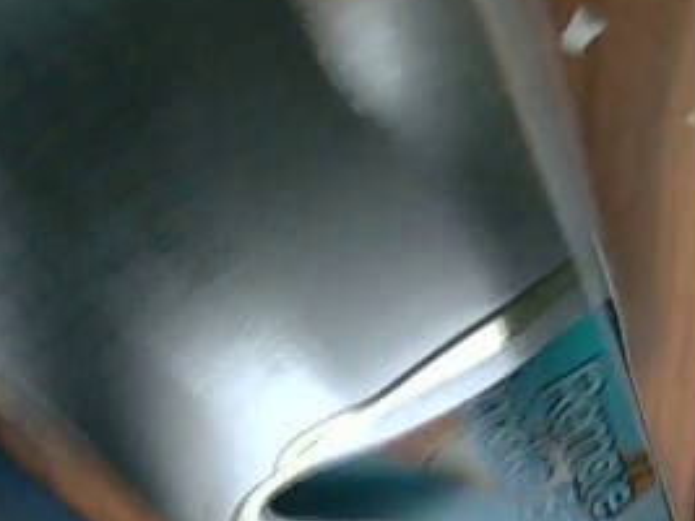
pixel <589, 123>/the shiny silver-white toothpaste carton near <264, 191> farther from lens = pixel <589, 123>
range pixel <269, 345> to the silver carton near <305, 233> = 1 cm
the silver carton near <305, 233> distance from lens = 8 cm
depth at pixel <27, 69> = 7 cm
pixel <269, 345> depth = 8 cm
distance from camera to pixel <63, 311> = 8 cm
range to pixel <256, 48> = 7 cm
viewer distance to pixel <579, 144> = 12 cm
